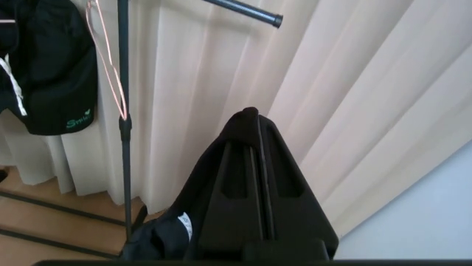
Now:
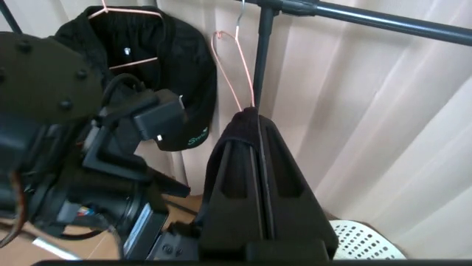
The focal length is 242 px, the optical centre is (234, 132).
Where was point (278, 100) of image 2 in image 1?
[157, 79]
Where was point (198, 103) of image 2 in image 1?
[74, 79]
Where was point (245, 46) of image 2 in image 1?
hidden
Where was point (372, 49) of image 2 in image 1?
[229, 35]
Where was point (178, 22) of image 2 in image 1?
out of view
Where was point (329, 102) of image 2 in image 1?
[204, 84]
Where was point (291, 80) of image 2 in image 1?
[168, 60]
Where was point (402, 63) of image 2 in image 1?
[250, 48]
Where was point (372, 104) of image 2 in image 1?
[234, 83]
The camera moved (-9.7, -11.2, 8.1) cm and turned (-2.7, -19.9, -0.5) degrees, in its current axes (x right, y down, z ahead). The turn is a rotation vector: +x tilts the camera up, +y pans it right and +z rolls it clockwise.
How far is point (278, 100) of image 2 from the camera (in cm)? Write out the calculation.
In image 1: (157, 79)
Lens distortion: small
With the camera's turn undone = (157, 79) rotated by (2.7, 19.9, 0.5) degrees = (244, 69)
Parallax in x = 244 - 278 = -34 px
Pixels from centre = 244 - 234 = 10 px
Depth = (focal length · move right - pixels from centre · move ahead) / parallax = (242 · (-9.7) - 10 · 8.1) / (-34) = (-2347.4 - 81) / (-34) = -2428.4 / (-34) = 71.4 cm
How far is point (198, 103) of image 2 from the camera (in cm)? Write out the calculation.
In image 1: (74, 79)
Lens distortion: small
With the camera's turn undone = (74, 79) rotated by (2.7, 19.9, 0.5) degrees = (175, 74)
Parallax in y = 74 - 103 = -29 px
Pixels from centre = 74 - 132 = -58 px
Depth = (focal length · move down - pixels from centre · move ahead) / parallax = (242 · (-11.2) - (-58) · 8.1) / (-29) = (-2710.4 - (-469.8)) / (-29) = -2240.6 / (-29) = 77.3 cm
